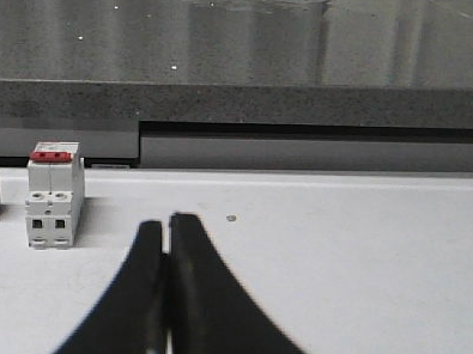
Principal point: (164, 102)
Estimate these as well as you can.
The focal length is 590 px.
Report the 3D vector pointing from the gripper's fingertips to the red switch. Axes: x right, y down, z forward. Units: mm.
(-99, 10, 327)

